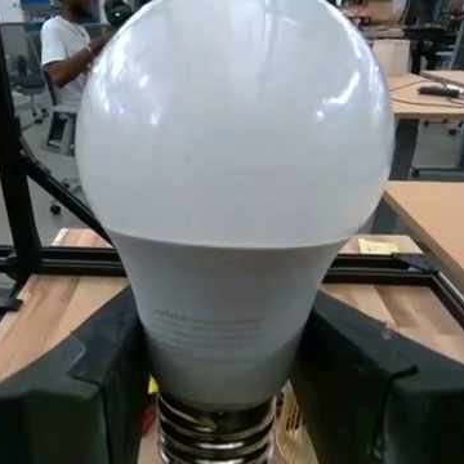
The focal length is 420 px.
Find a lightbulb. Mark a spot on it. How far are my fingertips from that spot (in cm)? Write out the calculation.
Where the fingertips would meet: at (212, 304), depth ≈ 10.9 cm
Lightbulb: at (233, 137), depth ≈ 6.0 cm
Forward = object depth − fingertip depth = 6.0 − 10.9 = -4.9 cm
Right of the fingertips ≈ -0.2 cm
Down from the fingertips ≈ -3.2 cm
Straight-line distance = √(forward² + right² + down²) = √((-4.9)² + (-0.2)² + (-3.2)²) = 5.9 cm
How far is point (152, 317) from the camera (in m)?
0.08
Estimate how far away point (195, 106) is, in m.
0.06
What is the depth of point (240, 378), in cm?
7.9
